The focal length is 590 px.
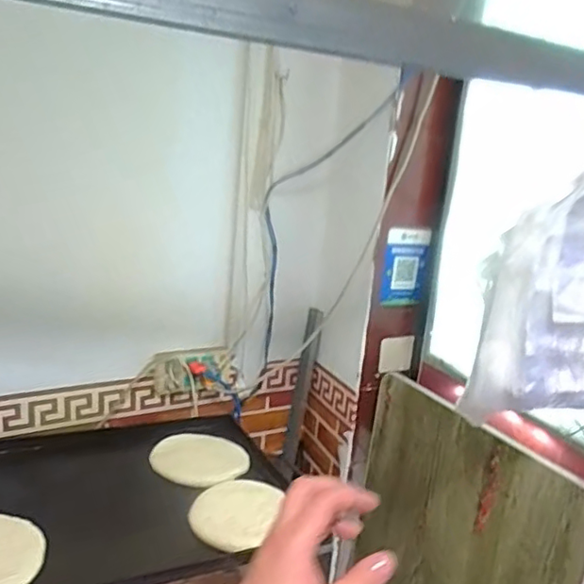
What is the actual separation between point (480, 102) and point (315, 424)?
919mm

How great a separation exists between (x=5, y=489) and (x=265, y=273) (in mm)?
762

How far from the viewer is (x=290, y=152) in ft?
4.939

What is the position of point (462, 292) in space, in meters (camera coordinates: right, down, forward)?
(0.408, 0.001, 1.410)

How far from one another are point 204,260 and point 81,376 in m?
0.380

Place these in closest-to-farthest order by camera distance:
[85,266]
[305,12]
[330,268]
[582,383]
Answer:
[305,12]
[582,383]
[85,266]
[330,268]

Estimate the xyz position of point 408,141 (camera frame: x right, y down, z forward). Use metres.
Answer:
(0.265, -0.343, 1.368)

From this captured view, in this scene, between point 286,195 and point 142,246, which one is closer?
point 142,246

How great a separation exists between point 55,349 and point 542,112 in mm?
1129

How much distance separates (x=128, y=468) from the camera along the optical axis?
1199 mm

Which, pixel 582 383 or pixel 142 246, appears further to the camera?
pixel 142 246

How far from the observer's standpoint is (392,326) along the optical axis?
1.458 m

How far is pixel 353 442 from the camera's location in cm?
147.2

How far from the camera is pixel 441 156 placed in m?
1.391

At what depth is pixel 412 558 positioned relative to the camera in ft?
4.156

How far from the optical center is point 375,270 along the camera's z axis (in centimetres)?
140.8

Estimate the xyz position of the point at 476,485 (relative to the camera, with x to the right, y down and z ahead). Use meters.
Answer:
(0.351, 0.367, 1.099)

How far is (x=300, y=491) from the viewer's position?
474 millimetres

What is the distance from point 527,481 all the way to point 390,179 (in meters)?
0.716

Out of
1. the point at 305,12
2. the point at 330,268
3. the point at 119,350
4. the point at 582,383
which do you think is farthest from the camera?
the point at 330,268

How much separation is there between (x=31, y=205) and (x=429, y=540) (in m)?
1.022

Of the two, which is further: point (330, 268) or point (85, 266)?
point (330, 268)

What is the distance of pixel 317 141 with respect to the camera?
4.922 feet
